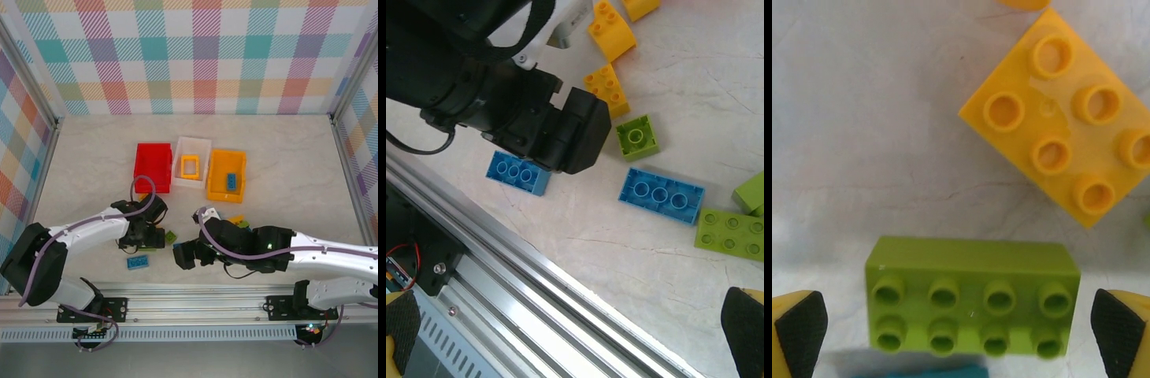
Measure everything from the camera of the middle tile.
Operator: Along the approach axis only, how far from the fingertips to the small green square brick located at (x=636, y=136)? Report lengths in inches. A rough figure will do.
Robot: 8 in
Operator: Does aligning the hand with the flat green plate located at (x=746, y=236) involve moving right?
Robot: yes
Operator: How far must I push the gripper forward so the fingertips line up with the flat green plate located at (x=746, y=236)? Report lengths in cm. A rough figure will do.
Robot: 12 cm
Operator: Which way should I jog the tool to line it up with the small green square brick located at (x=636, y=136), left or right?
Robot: right
